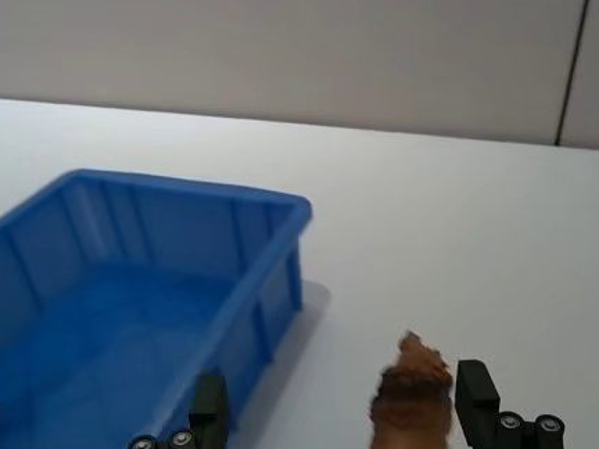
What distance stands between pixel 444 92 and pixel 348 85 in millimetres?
97

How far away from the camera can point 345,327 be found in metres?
0.332

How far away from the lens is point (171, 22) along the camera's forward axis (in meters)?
0.588

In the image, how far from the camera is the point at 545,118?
510 mm

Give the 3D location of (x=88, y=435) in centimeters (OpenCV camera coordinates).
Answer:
(-10.8, 10.8, 28.0)

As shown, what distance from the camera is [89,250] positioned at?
39.1 cm

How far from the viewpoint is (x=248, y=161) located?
526mm

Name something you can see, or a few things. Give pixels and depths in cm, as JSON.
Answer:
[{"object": "reddish-brown shaggy doll", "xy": [412, 413], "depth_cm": 20.7}, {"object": "blue box", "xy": [178, 197], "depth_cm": 35.4}]

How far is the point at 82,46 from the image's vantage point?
64.0 cm

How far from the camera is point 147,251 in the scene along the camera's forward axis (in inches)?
15.25

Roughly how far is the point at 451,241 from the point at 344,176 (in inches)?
5.12

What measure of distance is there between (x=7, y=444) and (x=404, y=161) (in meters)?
0.375

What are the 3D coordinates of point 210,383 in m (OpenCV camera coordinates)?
(-0.027, 0.049, 0.167)

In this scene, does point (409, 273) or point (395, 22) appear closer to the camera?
point (409, 273)

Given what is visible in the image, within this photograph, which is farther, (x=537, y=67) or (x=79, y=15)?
(x=79, y=15)

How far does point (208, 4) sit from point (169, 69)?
93 millimetres

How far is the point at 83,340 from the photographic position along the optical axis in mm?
337

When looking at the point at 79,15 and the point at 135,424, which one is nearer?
the point at 135,424
